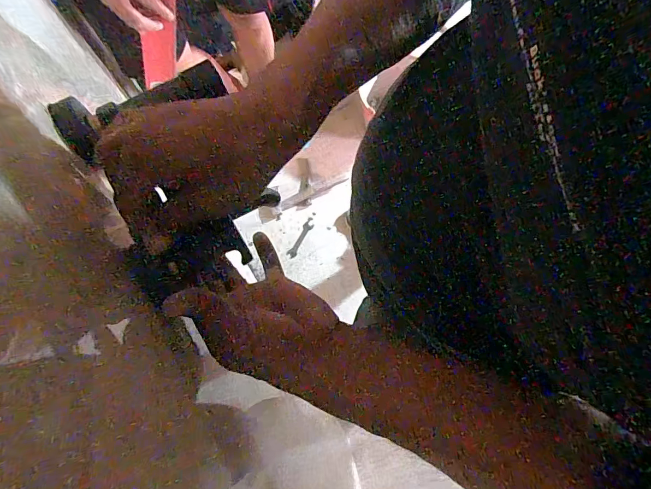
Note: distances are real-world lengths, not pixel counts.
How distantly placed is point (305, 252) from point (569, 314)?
3.700 feet

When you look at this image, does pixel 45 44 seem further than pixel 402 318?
Yes

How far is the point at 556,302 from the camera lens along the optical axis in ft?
1.051

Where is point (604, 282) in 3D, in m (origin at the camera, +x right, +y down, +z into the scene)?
(0.217, 0.030, 0.309)

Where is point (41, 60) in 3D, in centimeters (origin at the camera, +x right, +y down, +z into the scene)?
(-47.4, -30.6, 66.0)

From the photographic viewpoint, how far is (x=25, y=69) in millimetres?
654

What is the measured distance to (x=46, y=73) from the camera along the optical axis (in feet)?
2.223

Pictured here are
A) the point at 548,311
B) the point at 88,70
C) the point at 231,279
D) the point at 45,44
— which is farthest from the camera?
the point at 88,70

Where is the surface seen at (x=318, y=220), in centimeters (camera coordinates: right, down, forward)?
(-2.7, -8.8, 143.8)

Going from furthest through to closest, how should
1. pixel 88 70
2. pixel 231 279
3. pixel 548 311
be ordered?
pixel 88 70, pixel 231 279, pixel 548 311

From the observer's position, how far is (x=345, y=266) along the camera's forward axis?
1392 mm

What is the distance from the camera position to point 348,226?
1.433 metres

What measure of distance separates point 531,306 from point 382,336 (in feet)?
0.416

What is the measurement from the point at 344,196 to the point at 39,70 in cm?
95.9

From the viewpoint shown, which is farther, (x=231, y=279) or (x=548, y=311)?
(x=231, y=279)

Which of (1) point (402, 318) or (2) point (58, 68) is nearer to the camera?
(1) point (402, 318)

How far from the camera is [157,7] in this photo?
2.141 ft

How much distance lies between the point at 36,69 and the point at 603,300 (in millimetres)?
854

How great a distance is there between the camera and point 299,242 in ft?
4.659

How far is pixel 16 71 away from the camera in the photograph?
0.648m

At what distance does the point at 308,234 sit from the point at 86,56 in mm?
868

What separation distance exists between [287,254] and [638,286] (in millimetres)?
1164

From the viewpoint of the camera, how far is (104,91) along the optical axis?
2.496 ft
